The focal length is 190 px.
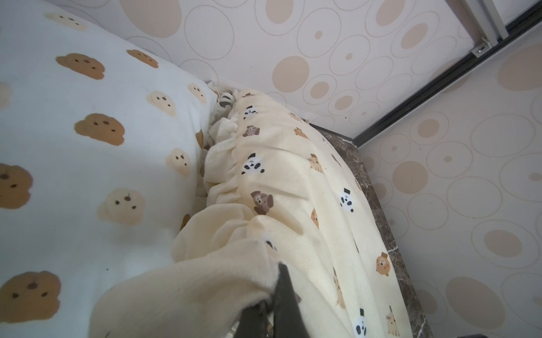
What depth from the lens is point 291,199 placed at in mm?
185

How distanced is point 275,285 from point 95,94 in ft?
0.867

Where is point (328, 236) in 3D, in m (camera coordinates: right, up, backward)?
(0.065, -0.070, -0.207)

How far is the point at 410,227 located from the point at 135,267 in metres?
0.743

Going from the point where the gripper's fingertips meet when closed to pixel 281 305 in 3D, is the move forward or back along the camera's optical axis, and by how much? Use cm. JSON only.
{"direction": "back", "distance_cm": 2.6}

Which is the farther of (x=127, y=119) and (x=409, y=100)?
(x=409, y=100)

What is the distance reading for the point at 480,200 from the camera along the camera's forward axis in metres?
0.497

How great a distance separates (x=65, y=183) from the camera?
16.6 centimetres

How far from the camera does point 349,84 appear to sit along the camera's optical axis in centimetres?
57.5

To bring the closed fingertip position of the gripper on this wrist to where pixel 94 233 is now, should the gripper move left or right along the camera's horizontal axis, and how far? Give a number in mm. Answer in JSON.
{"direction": "left", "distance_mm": 156}

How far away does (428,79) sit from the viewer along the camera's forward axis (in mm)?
595

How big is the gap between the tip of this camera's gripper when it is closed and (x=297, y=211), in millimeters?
84

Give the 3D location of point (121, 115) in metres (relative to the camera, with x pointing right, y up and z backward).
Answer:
(-0.167, 0.056, -0.215)

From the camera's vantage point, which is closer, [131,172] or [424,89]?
[131,172]

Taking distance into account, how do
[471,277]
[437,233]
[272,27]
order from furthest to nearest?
[437,233] > [471,277] > [272,27]

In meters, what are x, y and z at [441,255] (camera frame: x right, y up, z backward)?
(0.498, -0.238, -0.547)

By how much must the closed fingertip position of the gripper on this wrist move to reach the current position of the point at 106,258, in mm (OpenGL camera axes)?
(-146, -25, -74)

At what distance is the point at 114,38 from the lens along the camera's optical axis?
0.265 metres

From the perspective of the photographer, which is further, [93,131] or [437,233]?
[437,233]

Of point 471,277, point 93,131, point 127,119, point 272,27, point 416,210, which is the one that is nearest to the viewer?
point 93,131

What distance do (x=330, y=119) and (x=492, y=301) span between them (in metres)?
0.614

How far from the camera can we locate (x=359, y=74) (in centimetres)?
55.2

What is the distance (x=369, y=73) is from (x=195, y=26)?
475mm

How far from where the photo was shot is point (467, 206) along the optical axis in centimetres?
51.6

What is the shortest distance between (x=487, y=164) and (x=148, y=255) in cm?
76.0

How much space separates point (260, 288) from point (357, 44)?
0.574m

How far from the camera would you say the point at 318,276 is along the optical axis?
14.4 centimetres
